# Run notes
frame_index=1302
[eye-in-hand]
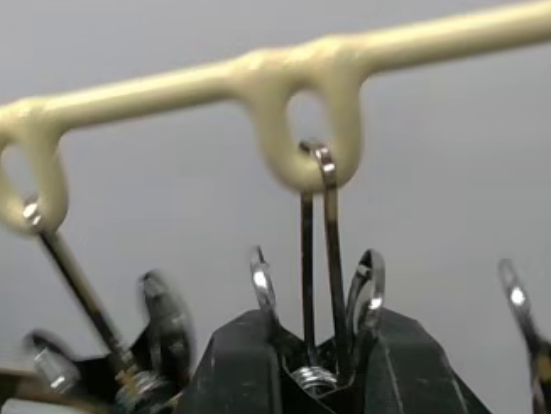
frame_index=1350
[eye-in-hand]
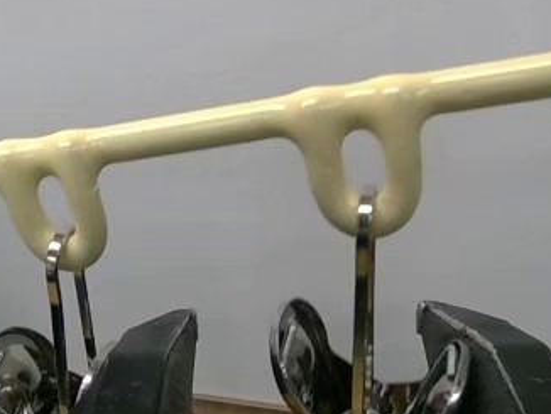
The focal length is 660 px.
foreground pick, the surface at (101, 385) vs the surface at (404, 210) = the surface at (101, 385)
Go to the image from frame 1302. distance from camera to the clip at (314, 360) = 102 mm
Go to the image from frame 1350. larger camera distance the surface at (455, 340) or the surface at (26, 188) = the surface at (26, 188)
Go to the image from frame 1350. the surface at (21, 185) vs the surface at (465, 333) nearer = the surface at (465, 333)
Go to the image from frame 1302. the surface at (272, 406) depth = 71 mm
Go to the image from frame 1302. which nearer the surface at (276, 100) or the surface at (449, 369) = the surface at (449, 369)
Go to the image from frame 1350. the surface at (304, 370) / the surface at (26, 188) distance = 59 mm
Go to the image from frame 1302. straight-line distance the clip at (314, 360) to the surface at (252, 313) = 15 mm
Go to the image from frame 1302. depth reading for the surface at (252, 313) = 95 mm
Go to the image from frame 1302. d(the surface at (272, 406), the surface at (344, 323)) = 41 mm
